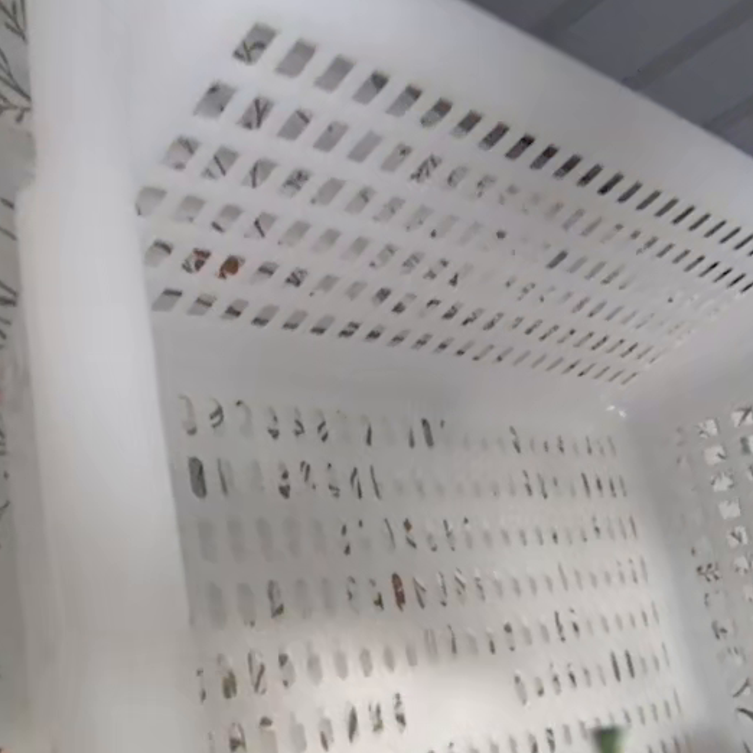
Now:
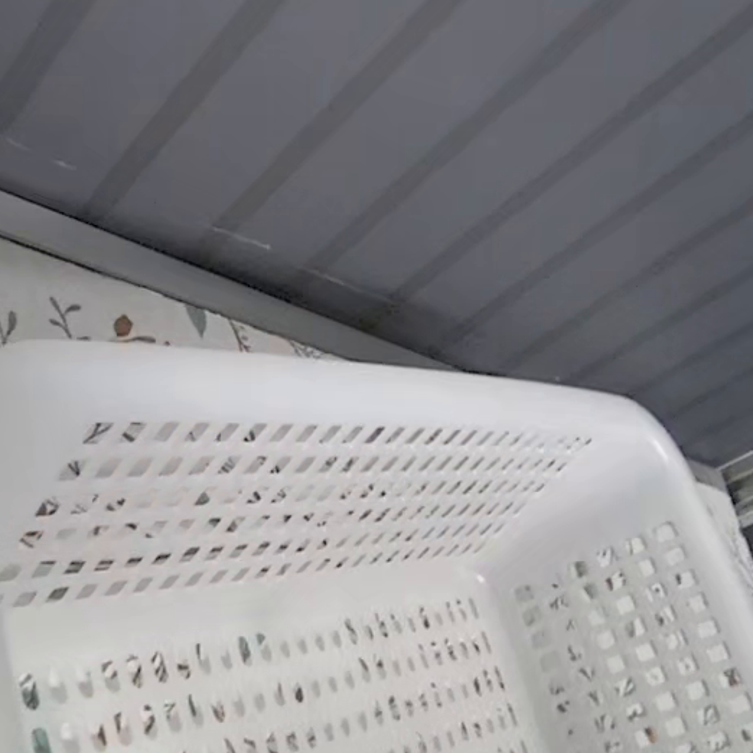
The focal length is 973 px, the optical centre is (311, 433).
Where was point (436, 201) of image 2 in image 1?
out of view
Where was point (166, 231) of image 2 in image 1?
out of view
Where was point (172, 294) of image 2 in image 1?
hidden
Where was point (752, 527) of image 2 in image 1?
out of view
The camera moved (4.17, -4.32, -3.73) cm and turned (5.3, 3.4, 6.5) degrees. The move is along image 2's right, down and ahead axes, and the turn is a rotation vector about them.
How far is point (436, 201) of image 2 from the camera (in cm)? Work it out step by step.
In image 1: out of view, so can't triangulate
Estimated depth ≈ 45.7 cm
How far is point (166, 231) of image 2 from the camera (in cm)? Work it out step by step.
In image 1: out of view, so can't triangulate
Estimated depth ≈ 44.3 cm
